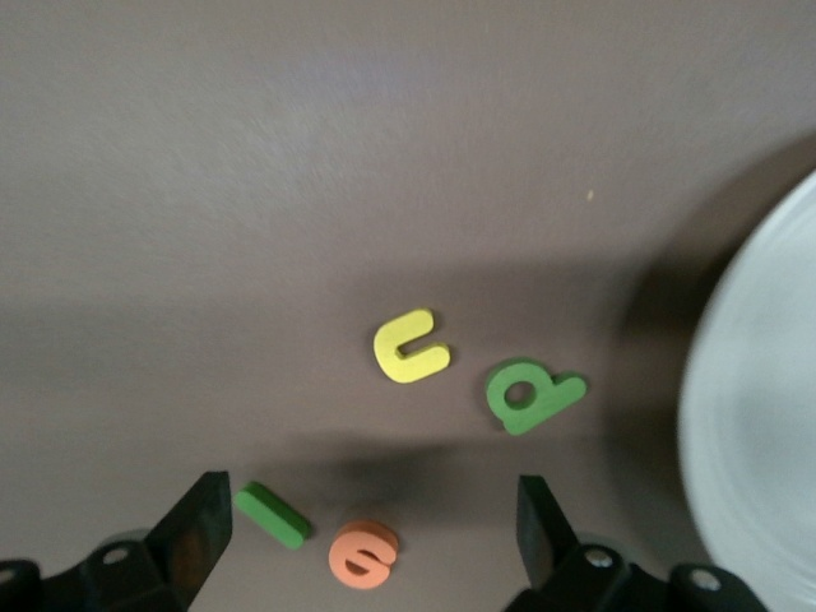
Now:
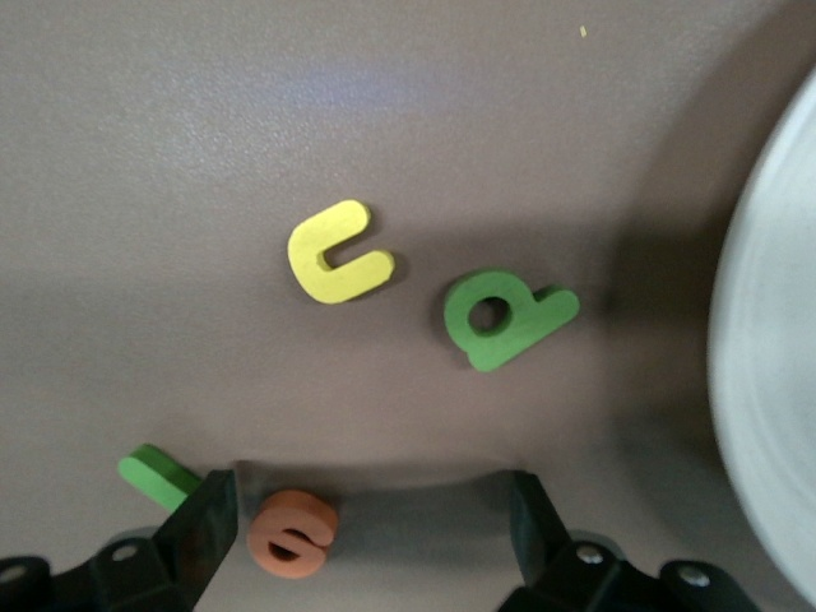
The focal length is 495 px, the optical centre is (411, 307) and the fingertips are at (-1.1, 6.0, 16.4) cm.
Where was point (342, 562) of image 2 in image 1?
[401, 576]
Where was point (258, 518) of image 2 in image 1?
[337, 540]
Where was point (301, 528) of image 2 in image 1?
[370, 549]
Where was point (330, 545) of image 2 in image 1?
[393, 562]
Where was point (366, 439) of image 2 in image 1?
[423, 481]
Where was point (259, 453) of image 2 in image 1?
[340, 489]
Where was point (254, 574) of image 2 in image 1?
[334, 586]
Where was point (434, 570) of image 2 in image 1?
[472, 583]
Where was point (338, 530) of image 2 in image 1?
[399, 551]
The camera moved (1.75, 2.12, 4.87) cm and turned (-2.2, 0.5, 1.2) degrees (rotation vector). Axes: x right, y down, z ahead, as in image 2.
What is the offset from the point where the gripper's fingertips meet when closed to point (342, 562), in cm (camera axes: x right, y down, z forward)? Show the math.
In image 1: (401, 576)
Lens distortion: small
Without the rotation = (401, 576) rotated by (2.2, -0.5, -1.2) degrees = (402, 552)
Shift in x = 402 − 342 = 60 px
Pixels from centre = 402 − 411 = -9 px
Depth = (focal length × move right − pixels from centre × move ahead) / shift = (495 × 1.75 − (-9) × 4.87) / 60 = (866.25 − (-43.83)) / 60 = 910.08 / 60 = 15.2 cm
Right of the camera = (x − centre x) × depth / focal length = (342 − 411) × 15.2 / 495 = -2.1 cm
Down from the camera = (y − centre y) × depth / focal length = (562 − 307) × 15.2 / 495 = 7.8 cm
From the fingertips = (right, down, depth) − fingertips = (-2.1, 7.8, 15.2) − (-1.1, 6.0, 16.4) = (-1.0, 1.8, -1.2) cm
Between the fingers? maybe
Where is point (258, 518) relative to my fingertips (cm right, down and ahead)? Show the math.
In image 1: (337, 540)
Lens distortion: small
Without the rotation = (337, 540) rotated by (2.2, -0.5, -1.2) degrees = (339, 519)
Shift in x = 339 − 258 = 81 px
Pixels from centre = 339 − 411 = -72 px
Depth = (focal length × move right − pixels from centre × move ahead) / shift = (495 × 1.75 − (-72) × 4.87) / 81 = (866.25 − (-350.64)) / 81 = 1216.89 / 81 = 15.0 cm
Right of the camera = (x − centre x) × depth / focal length = (258 − 411) × 15.0 / 495 = -4.6 cm
Down from the camera = (y − centre y) × depth / focal length = (518 − 307) × 15.0 / 495 = 6.4 cm
From the fingertips = (right, down, depth) − fingertips = (-4.6, 6.4, 15.0) − (-1.1, 6.0, 16.4) = (-3.5, 0.4, -1.4) cm
Between the fingers? maybe
